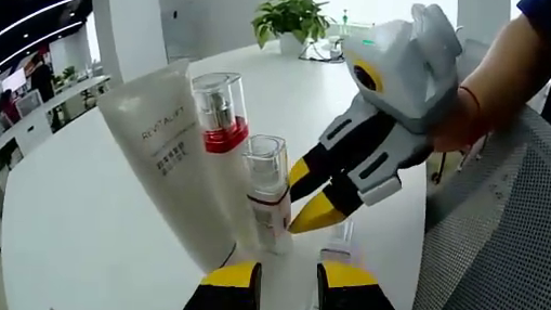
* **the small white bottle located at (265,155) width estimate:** 31 millimetres.
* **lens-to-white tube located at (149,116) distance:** 99 millimetres.
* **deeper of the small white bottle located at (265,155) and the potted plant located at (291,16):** The potted plant.
